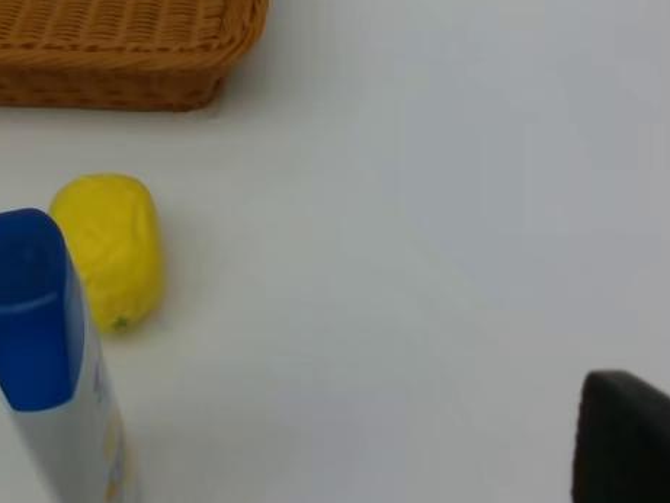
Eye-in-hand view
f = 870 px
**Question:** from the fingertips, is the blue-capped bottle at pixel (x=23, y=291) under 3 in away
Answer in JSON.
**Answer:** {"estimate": false}

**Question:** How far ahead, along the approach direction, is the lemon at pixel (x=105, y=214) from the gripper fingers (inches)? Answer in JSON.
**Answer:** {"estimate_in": 11.5}

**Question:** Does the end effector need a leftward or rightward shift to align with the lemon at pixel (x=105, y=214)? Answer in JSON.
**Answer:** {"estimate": "left"}

